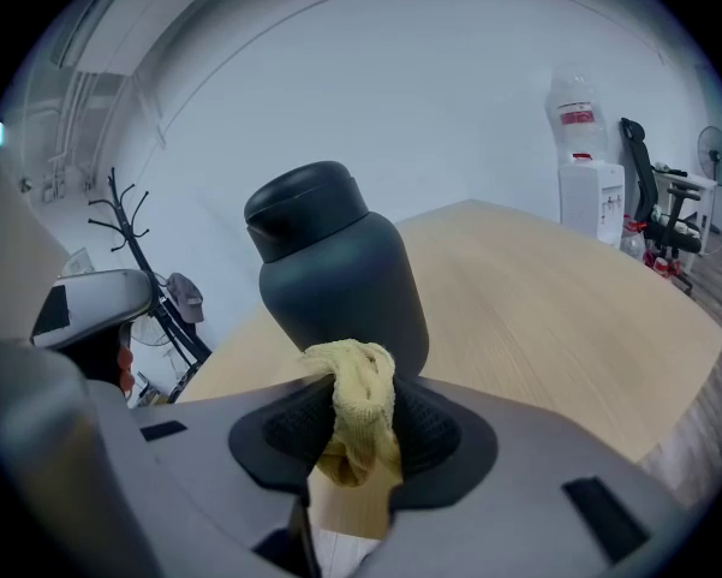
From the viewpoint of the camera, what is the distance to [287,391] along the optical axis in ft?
0.27

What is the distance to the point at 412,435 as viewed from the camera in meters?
0.08

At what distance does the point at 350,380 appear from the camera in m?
0.10

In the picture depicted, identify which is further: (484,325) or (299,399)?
(484,325)

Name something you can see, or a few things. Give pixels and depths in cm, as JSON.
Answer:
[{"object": "kettle", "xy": [334, 275], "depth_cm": 11.1}, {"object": "cloth", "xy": [352, 410], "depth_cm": 9.2}]

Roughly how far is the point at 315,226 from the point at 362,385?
0.10m

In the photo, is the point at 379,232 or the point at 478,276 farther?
the point at 478,276

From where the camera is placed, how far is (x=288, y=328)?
13.2 cm

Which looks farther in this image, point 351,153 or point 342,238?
point 351,153

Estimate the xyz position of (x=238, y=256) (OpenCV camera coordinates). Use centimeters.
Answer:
(-87.2, -22.7, 115.5)

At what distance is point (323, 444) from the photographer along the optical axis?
0.296 ft

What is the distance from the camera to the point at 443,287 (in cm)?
30.9

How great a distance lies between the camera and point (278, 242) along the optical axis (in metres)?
0.11

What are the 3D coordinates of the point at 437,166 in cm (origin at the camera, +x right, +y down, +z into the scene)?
(38.0, -60.5, 76.3)

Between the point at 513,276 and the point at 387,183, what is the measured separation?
2.597 ft

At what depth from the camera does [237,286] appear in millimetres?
1290

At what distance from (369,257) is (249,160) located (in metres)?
1.22

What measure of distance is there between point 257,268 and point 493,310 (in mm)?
1336
